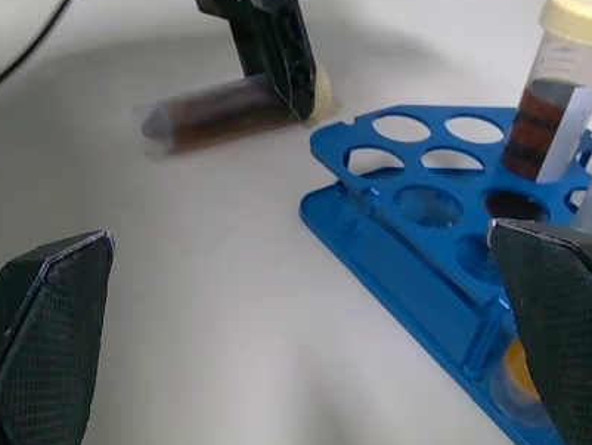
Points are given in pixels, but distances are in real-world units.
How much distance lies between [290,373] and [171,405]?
1.80 inches

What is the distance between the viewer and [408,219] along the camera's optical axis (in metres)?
0.224

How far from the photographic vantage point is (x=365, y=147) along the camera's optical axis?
26.3 centimetres

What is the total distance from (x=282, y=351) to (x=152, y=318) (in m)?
0.054

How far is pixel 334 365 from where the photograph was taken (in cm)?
22.6

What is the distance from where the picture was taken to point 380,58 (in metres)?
0.420

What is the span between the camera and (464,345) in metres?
0.214

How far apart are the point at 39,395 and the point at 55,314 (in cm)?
1.1

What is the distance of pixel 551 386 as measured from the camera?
0.085 m

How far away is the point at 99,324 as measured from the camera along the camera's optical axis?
93mm

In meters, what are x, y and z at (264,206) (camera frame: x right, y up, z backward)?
(-0.016, 0.008, -0.292)

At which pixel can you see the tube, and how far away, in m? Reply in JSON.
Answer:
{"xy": [211, 117], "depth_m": 0.323}

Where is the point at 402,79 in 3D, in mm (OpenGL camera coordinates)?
(70, 95, -398)

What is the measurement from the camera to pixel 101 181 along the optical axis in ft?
0.968

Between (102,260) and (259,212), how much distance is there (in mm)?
193

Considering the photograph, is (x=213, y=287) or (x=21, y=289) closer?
(x=21, y=289)

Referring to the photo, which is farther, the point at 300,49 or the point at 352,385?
the point at 300,49

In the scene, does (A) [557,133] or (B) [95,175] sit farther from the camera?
(B) [95,175]
